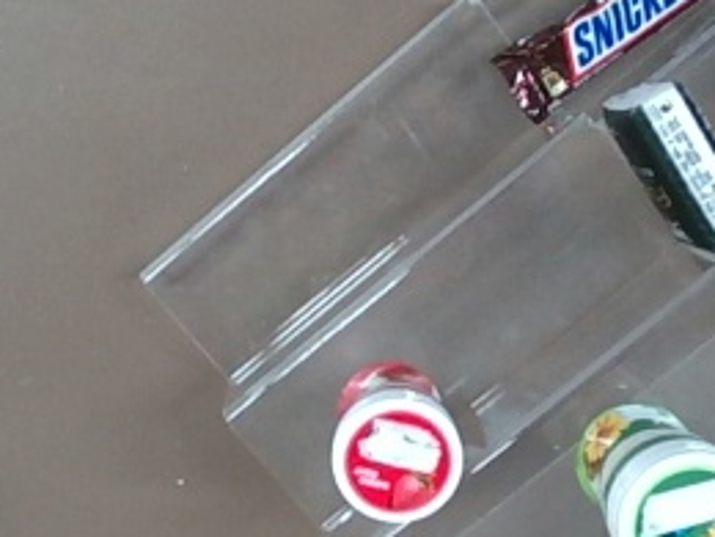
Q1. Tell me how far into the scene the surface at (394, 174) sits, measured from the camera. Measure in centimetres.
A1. 58.2 centimetres

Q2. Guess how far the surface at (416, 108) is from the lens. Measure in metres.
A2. 0.577 metres

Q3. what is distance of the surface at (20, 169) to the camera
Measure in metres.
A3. 0.576 metres

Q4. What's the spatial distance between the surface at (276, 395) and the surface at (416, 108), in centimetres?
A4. 16.8 centimetres

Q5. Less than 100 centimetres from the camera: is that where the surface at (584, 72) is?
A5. yes

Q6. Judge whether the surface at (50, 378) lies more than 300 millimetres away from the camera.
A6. yes

